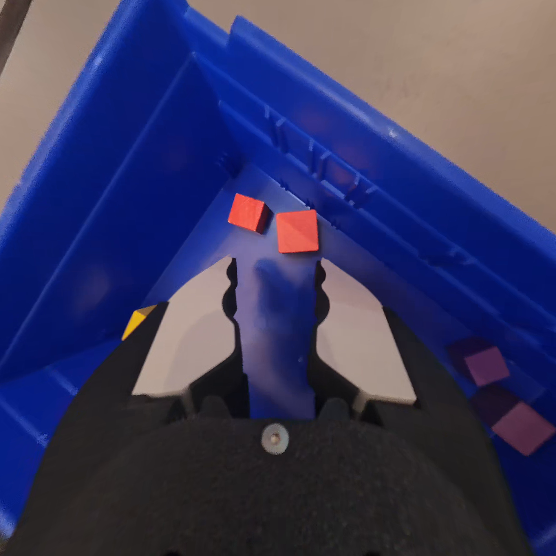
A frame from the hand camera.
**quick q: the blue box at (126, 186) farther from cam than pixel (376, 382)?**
yes

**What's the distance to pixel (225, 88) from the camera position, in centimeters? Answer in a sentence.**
Pixel (225, 88) lies at roughly 10.6 centimeters from the camera.

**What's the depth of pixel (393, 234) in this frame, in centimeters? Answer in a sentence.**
Measured from the camera, pixel (393, 234) is 11.6 centimeters away.

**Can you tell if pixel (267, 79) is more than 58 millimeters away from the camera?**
yes

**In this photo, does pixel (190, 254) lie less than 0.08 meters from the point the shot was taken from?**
no

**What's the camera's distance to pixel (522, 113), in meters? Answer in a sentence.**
Looking through the camera, pixel (522, 113) is about 0.148 meters away.

